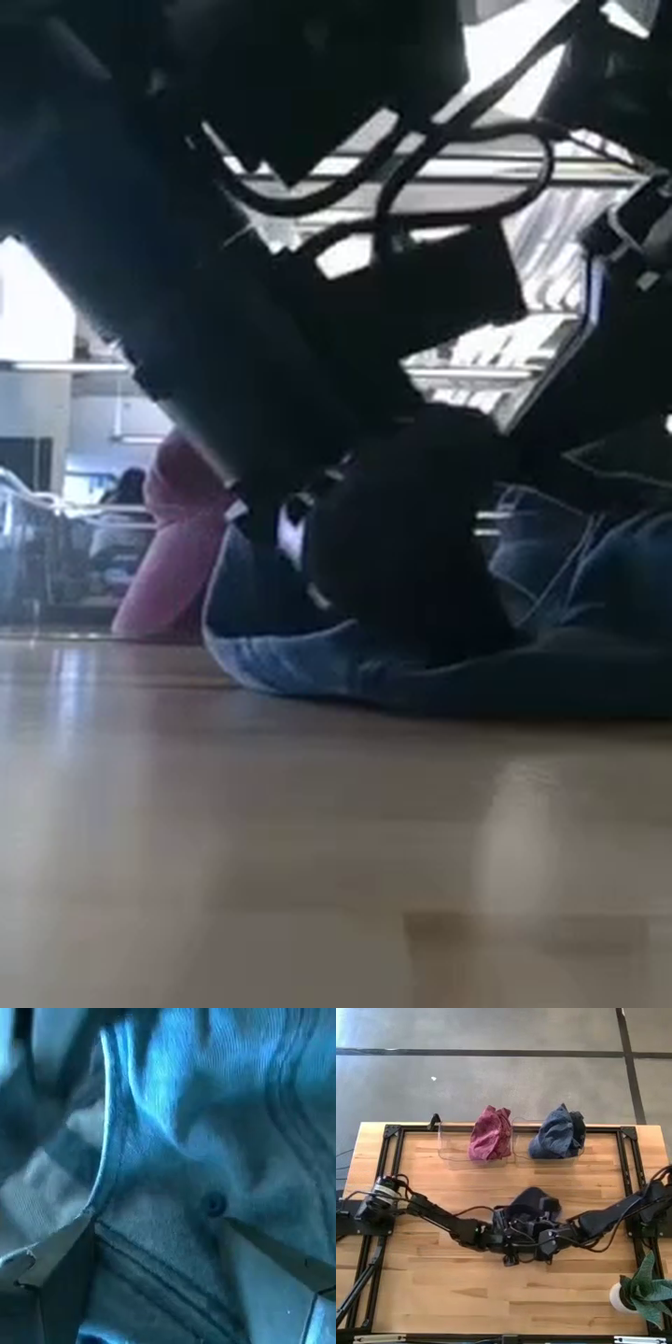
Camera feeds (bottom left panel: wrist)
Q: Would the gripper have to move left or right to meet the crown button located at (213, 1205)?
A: right
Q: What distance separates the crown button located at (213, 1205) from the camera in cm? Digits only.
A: 10.7
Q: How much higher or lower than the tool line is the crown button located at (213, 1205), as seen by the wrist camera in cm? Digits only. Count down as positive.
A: -1.0
